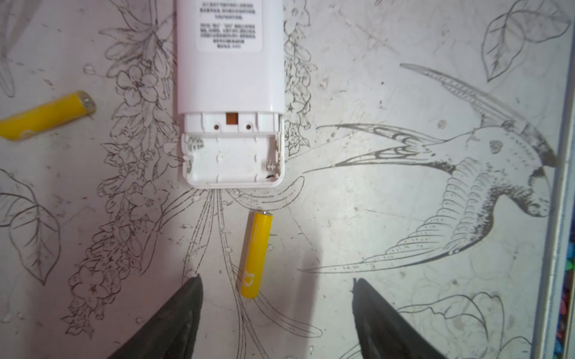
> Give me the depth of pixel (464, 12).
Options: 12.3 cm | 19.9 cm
12.3 cm
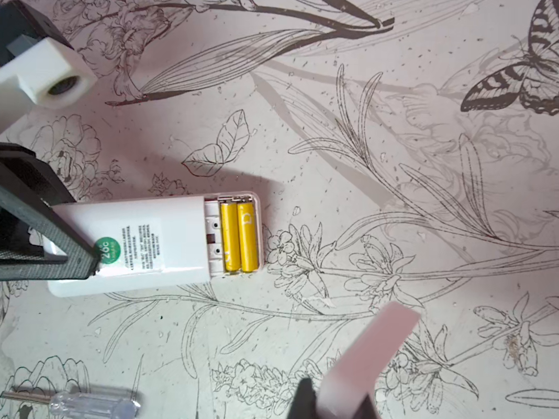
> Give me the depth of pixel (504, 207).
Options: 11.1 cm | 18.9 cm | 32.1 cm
18.9 cm
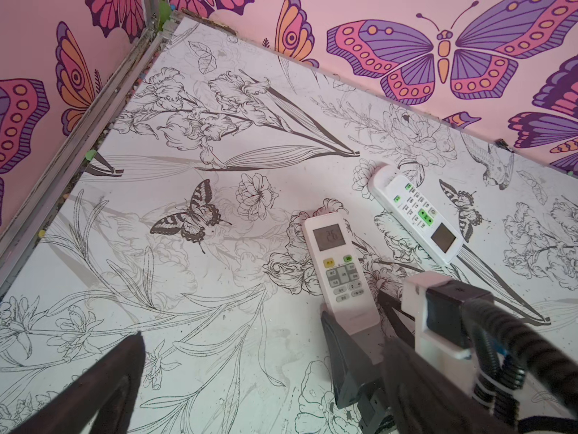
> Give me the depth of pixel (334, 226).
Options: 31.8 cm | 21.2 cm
31.8 cm
